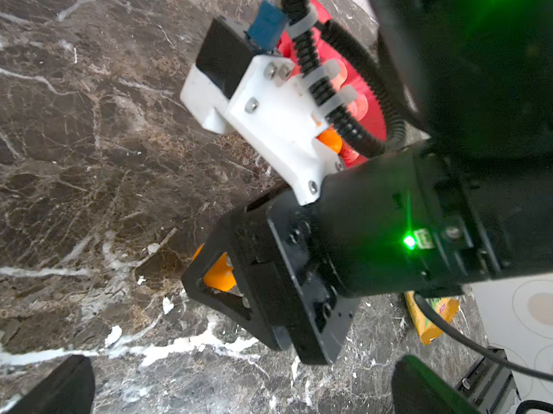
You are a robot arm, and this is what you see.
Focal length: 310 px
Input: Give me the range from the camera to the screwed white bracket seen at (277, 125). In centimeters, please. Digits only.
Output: 14.8
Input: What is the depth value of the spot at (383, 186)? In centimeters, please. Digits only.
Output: 12.4
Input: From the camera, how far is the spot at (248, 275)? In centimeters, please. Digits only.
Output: 13.4
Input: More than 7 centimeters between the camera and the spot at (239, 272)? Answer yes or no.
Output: yes
